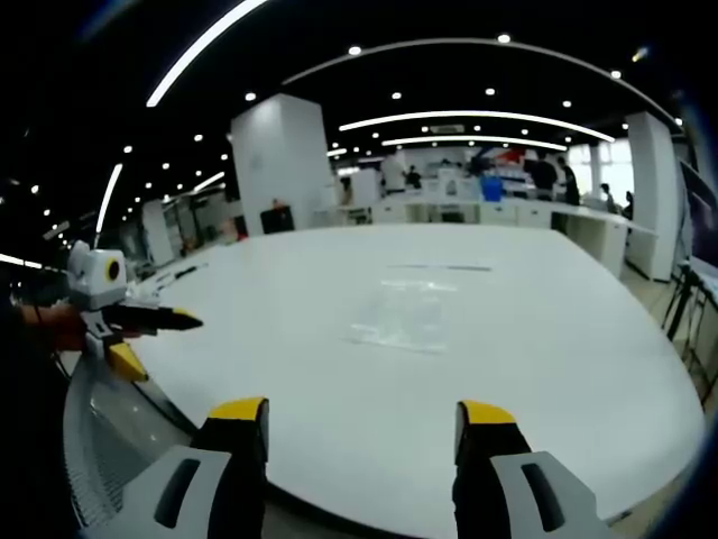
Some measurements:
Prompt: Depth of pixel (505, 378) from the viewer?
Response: 24.8 centimetres

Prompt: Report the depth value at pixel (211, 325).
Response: 47.8 centimetres

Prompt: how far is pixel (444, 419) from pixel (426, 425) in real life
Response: 2.1 centimetres

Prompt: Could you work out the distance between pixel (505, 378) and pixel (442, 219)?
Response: 444.4 centimetres

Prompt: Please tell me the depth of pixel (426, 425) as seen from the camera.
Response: 21.8 centimetres

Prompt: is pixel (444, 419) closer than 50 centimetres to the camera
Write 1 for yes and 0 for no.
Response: 1

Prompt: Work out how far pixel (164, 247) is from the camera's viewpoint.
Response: 382.1 centimetres

